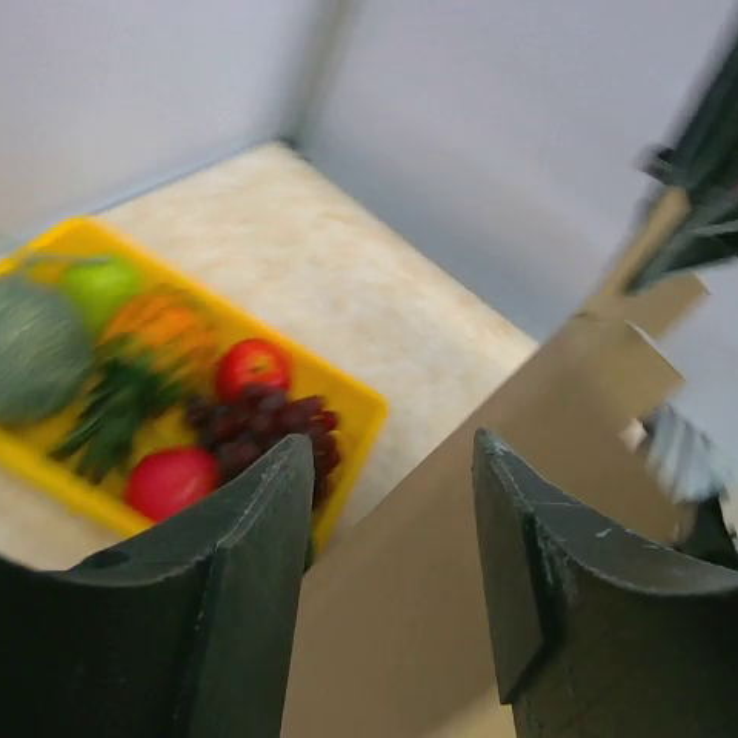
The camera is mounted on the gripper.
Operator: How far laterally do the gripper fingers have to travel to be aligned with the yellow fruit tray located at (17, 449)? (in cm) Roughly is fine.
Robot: left 28cm
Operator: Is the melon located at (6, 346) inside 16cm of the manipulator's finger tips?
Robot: no
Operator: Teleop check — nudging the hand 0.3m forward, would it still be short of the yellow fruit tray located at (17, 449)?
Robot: no
